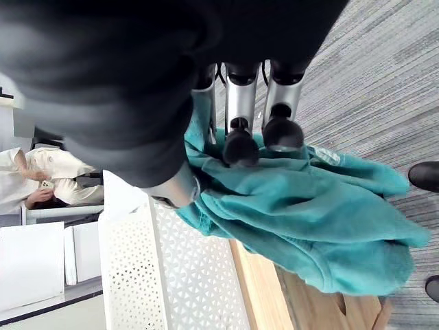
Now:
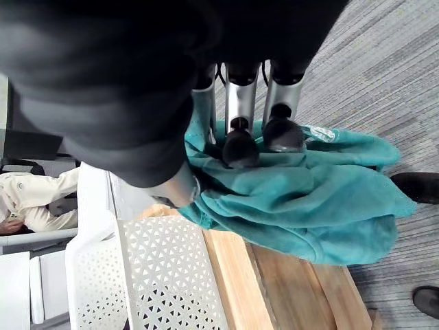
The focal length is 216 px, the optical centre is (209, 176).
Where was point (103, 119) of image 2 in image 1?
on the gripper
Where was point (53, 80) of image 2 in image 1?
on the gripper
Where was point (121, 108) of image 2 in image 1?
on the gripper
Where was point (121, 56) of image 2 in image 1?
on the gripper
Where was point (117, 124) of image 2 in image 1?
on the gripper
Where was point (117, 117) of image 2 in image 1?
on the gripper
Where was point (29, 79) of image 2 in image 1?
on the gripper
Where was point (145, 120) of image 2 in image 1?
on the gripper
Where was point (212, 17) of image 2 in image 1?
on the gripper
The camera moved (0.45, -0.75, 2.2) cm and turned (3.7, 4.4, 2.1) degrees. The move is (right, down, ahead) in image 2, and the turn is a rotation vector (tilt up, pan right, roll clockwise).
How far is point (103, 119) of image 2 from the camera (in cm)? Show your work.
Match in image 1: it moves with the camera, so can't triangulate
Estimated depth ≈ 5.2 cm
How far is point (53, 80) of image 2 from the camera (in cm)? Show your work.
Match in image 1: it moves with the camera, so can't triangulate
Estimated depth ≈ 4.4 cm
